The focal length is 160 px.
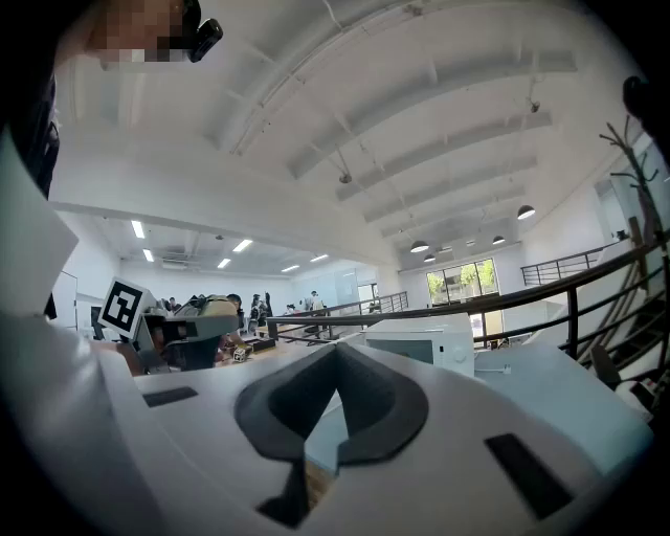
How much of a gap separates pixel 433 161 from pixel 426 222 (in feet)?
7.49

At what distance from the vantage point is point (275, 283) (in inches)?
223.36

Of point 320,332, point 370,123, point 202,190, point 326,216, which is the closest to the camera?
point 202,190

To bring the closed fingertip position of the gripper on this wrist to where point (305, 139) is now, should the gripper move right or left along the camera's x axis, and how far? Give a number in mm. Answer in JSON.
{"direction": "left", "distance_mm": 435}

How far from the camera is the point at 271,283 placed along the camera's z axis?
5.67m

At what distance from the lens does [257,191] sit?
2.31 meters

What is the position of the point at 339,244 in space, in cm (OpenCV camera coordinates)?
(6.0, -54.9, 378.4)

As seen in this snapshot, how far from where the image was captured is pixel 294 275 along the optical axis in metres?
5.76

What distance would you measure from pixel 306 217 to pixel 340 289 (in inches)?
120.03

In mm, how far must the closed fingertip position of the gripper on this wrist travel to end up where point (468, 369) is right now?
577

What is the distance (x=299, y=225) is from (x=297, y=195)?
0.69 metres

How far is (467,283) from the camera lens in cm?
481.5

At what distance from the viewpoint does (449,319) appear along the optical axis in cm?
58.4

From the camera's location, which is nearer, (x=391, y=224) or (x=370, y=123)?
(x=370, y=123)

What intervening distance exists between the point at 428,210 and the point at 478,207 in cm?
172.2

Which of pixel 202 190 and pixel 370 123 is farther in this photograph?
pixel 370 123

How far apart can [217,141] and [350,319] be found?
9.869ft

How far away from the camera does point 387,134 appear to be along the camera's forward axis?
2298mm

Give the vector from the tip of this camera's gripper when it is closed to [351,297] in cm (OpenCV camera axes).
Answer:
(48.7, 99.9, 523.3)

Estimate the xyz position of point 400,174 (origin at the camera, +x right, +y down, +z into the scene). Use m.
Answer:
(1.479, -2.177, 3.251)

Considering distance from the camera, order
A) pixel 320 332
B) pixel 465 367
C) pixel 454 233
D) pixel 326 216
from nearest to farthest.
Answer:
1. pixel 465 367
2. pixel 320 332
3. pixel 326 216
4. pixel 454 233

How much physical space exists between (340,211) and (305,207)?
4.060ft

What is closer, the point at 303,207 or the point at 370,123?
the point at 370,123

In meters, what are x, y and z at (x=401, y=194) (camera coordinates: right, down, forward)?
(1.781, -2.026, 3.986)

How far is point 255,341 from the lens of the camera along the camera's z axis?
1.41 m

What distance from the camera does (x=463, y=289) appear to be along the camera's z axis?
4884 millimetres

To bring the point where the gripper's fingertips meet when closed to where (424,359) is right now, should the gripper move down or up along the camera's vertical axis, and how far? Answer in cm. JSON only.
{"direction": "down", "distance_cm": 42.1}
